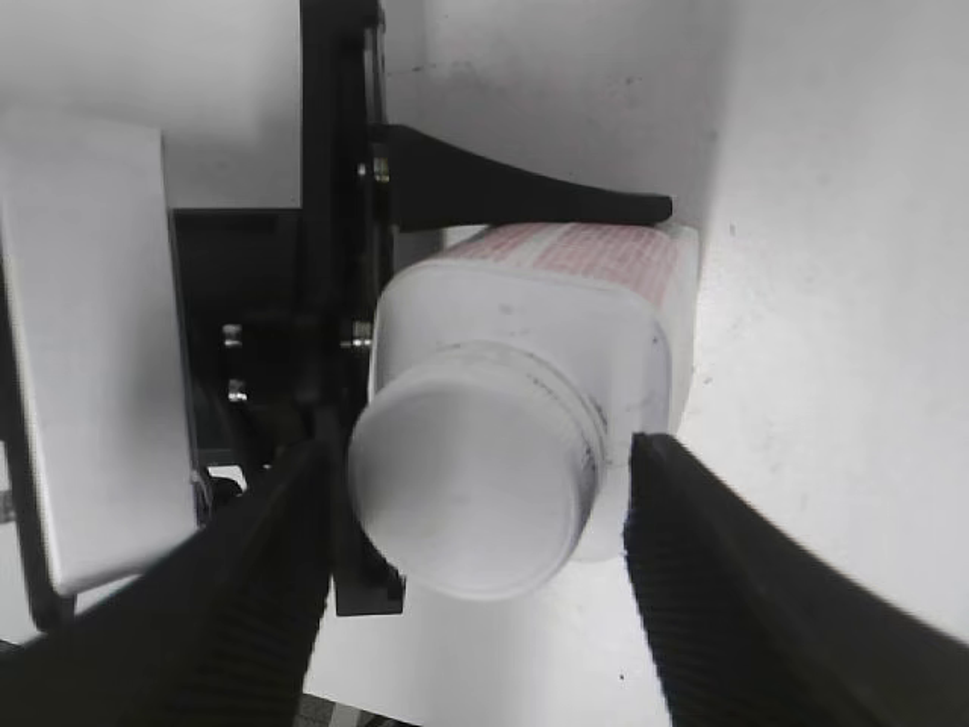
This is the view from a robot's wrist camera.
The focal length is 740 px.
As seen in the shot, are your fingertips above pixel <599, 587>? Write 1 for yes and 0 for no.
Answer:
1
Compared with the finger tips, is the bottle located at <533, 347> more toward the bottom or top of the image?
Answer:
top
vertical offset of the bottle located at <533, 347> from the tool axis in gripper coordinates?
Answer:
up by 2.2 centimeters
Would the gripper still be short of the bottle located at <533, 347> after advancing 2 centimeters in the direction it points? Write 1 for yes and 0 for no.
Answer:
0
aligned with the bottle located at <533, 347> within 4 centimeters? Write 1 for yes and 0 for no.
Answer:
1
